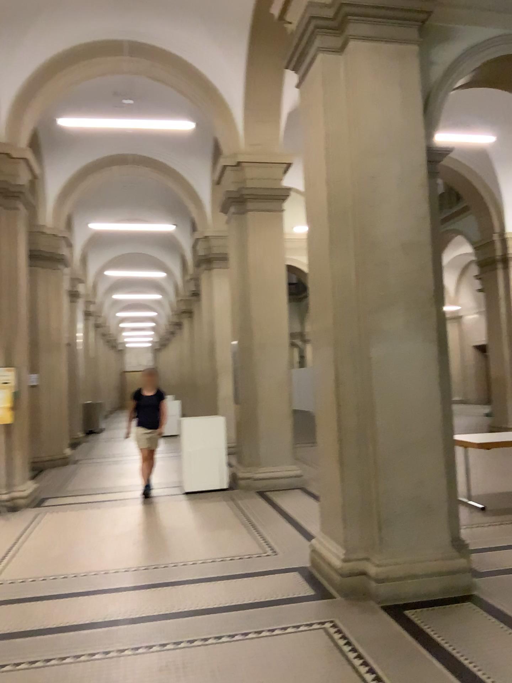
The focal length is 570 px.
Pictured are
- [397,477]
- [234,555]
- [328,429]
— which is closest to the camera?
[397,477]

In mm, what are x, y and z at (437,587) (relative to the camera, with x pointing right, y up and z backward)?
(1200, -1646, -3793)

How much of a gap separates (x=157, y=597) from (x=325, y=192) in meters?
3.19

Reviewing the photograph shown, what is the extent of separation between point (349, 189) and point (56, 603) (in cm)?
360

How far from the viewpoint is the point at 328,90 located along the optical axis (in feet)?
14.0

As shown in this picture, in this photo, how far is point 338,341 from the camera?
4152 millimetres

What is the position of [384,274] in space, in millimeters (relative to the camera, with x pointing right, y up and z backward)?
(901, 459, -4043)

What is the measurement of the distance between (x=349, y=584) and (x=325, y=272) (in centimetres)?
222

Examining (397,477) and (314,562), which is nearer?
(397,477)

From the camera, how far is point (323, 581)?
4.07 metres

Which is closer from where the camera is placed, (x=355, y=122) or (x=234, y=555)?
(x=355, y=122)

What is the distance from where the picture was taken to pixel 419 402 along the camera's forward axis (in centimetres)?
403

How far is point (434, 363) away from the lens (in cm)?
407

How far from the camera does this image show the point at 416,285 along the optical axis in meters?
4.09

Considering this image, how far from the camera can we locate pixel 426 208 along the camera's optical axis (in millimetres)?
4230

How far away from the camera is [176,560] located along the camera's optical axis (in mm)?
4727

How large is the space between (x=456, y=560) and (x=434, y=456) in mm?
708

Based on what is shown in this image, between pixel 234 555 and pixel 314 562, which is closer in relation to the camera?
pixel 314 562

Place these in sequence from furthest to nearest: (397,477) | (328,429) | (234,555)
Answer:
(234,555) → (328,429) → (397,477)

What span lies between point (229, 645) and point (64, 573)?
191 cm

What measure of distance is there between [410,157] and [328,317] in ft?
4.38

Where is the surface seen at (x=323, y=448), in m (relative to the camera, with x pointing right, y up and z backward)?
(0.50, -0.83, -4.34)

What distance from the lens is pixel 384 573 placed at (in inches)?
150
